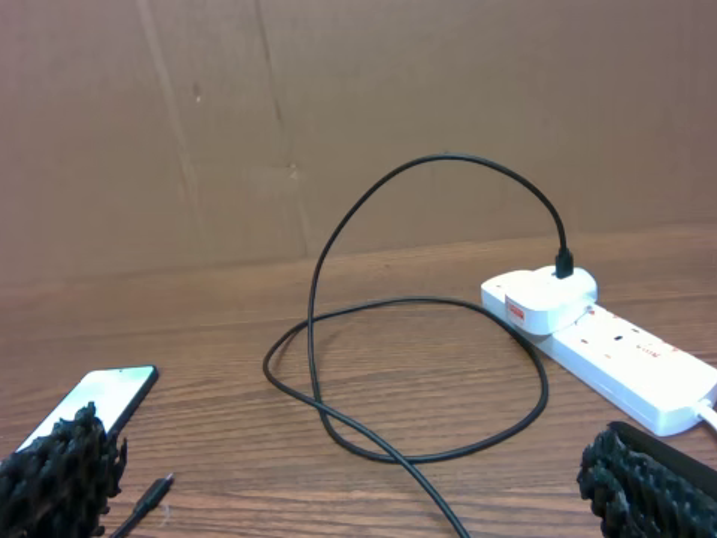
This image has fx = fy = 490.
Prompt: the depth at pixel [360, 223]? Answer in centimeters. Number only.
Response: 62.8

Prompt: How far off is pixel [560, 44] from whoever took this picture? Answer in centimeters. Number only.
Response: 50.9

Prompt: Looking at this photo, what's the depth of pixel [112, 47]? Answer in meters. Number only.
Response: 0.578

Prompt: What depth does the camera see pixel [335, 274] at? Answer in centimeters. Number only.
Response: 59.6

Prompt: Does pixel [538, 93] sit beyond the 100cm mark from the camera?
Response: No.

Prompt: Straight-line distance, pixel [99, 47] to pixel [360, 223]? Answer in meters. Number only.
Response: 0.380

